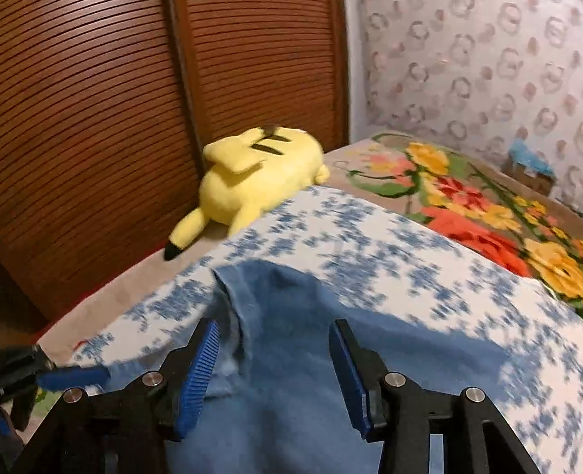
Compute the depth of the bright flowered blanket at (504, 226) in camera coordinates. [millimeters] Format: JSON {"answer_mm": 798}
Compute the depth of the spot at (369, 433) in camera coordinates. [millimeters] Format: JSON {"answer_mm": 65}
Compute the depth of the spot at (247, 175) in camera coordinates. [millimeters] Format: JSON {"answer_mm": 657}
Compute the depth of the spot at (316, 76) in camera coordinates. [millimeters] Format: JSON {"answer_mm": 994}
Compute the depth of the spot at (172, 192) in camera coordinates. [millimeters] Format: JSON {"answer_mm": 789}
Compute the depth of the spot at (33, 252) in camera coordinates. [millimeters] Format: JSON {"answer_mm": 503}
